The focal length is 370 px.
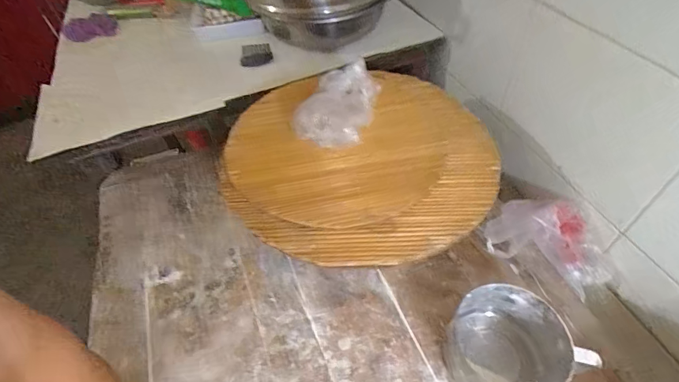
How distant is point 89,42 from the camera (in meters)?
0.92

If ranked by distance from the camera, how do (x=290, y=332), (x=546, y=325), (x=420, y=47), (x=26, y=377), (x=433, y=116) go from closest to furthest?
(x=26, y=377)
(x=546, y=325)
(x=290, y=332)
(x=433, y=116)
(x=420, y=47)

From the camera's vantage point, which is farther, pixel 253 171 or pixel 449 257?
pixel 449 257

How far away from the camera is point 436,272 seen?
0.64 meters

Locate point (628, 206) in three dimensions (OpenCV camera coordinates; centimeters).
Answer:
(46.3, 2.5, 59.4)

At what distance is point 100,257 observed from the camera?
69.0 centimetres

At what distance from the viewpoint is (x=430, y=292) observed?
617 mm

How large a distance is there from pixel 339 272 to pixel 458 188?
9.41 inches

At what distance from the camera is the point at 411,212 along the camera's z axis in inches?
20.62

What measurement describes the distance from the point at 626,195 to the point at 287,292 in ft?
1.89

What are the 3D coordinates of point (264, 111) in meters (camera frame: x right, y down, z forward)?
(-0.134, -0.142, 0.665)

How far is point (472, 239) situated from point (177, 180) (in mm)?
604

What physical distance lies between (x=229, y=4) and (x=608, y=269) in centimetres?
94.6

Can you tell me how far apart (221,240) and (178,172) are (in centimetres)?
20.9

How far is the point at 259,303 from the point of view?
608mm

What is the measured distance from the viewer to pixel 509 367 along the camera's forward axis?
0.53 m

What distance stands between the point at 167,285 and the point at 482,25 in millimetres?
868

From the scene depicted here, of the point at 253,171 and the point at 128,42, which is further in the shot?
the point at 128,42

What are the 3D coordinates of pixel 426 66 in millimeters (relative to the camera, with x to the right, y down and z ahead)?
(225, -322, 957)

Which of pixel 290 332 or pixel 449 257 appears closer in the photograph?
pixel 290 332

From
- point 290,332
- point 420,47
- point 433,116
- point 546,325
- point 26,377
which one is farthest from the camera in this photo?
point 420,47

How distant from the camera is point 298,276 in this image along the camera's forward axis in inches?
24.94

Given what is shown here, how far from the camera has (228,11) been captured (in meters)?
0.88
